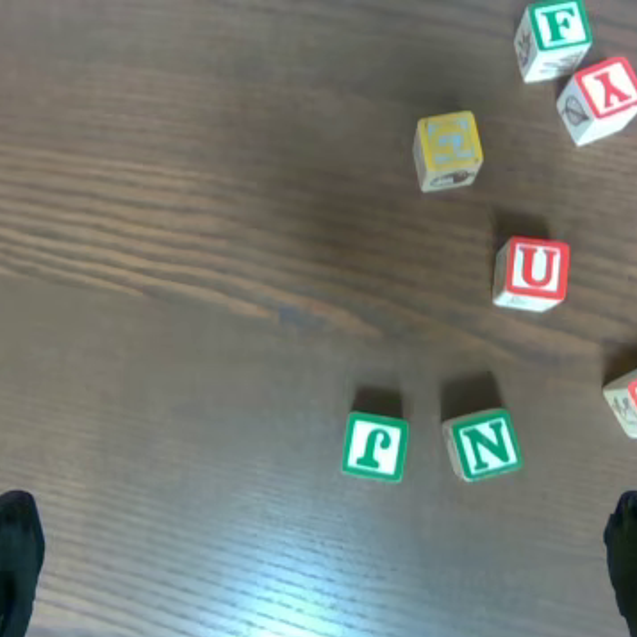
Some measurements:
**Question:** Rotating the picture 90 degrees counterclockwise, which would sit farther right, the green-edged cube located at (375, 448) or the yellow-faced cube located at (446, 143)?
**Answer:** the green-edged cube

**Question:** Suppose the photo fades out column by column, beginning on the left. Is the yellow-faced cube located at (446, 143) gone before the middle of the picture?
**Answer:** no

